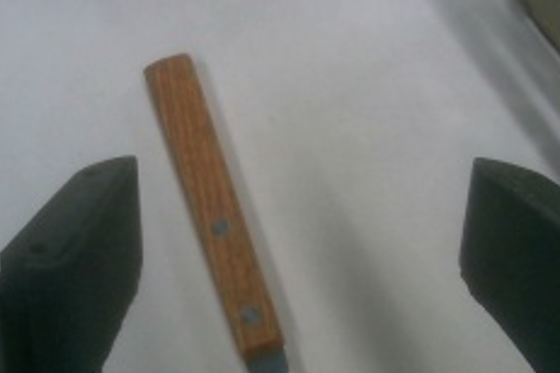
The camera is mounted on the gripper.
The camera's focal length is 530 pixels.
**Question:** longest dimension the wooden handle seen at (173, 83)
**Answer:** The estimate for the length of the wooden handle seen at (173, 83) is 3.8 in.

**Question:** Could you tell me whether the wooden handle seen at (173, 83) would fit into a gap 1.2 in wide?
**Answer:** yes

